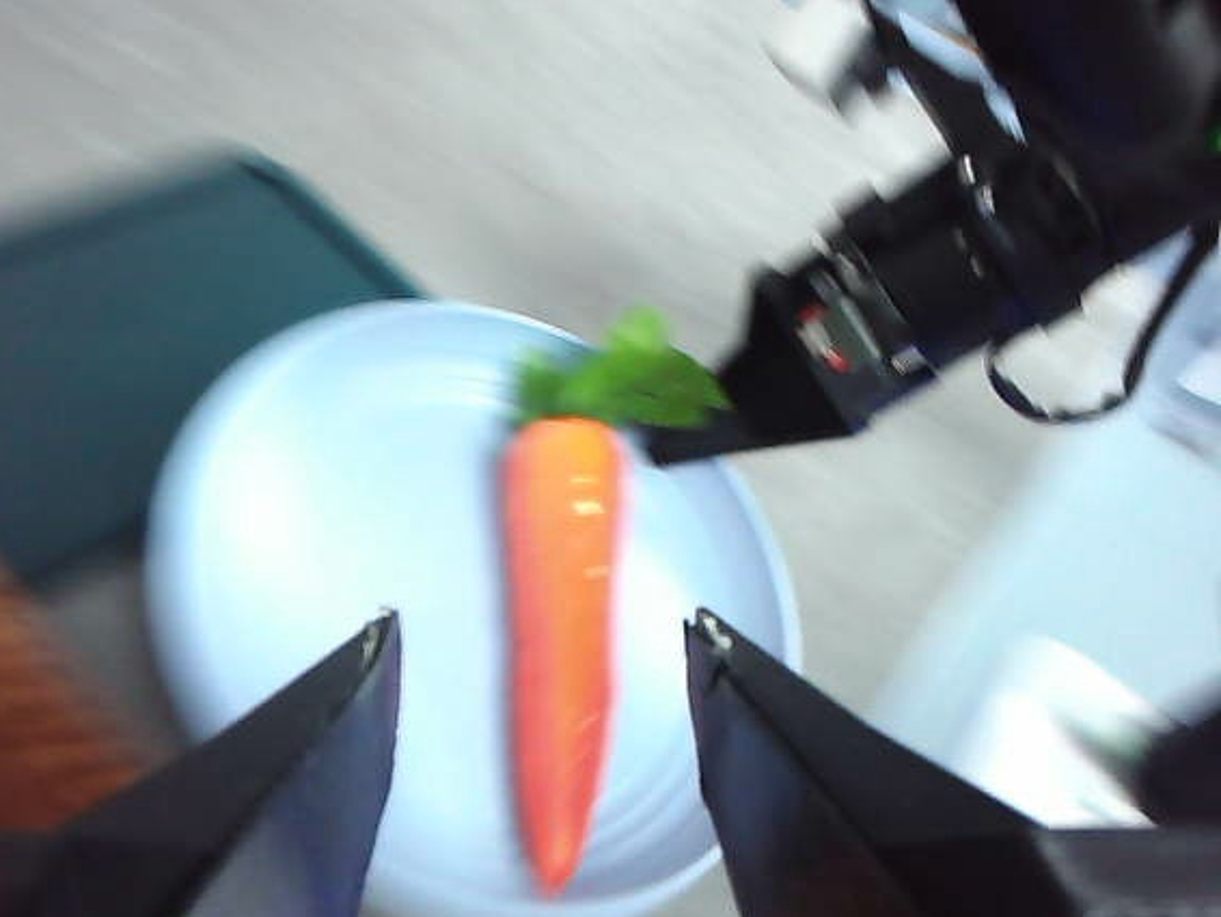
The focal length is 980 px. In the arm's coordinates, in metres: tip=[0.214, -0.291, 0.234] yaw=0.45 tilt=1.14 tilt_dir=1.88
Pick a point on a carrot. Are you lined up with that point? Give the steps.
Carrot: at (566, 639)
Spot straight below the gripper: below the picture
Gap right in the picture ≈ 0.048 m
Gap up in the picture ≈ 0.090 m
Picture right, in the arm's axes = (cos(yaw), sin(yaw)) = (cos(0.45), sin(0.45)) = (0.900, 0.435)
Picture up, in the arm's axes = (-sin(yaw), cos(yaw)) = (-0.435, 0.900)
Move = gap right * picture right + gap up * picture up = 0.048 * (0.900, 0.435) + 0.090 * (-0.435, 0.900) = (0.004, 0.102) m
Target = tip + move = (0.214, -0.291) + (0.004, 0.102) = (0.218, -0.189) m
Length of the move = sqrt(0.004^2 + 0.102^2) = 0.102 m
Lined up (within 0.02 m)? 0.102 >= 0.02, so no
